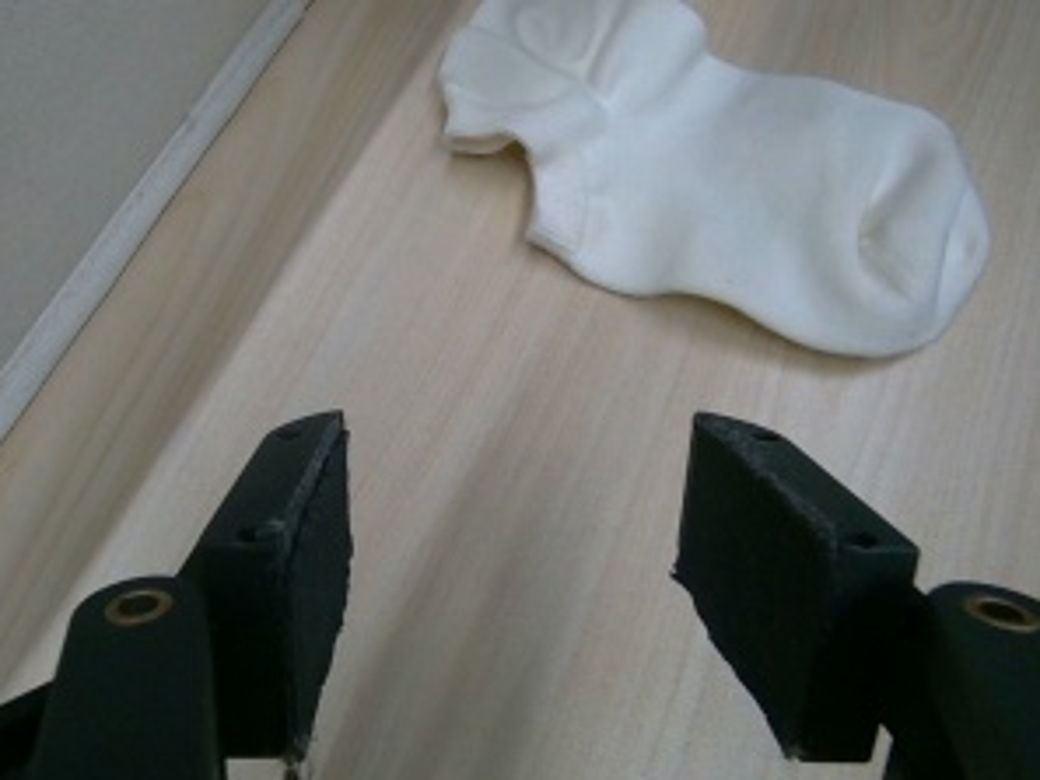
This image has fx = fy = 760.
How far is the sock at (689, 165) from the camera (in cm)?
20.2
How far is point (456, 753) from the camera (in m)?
0.16
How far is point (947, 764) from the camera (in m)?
0.06
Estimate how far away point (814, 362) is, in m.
0.19
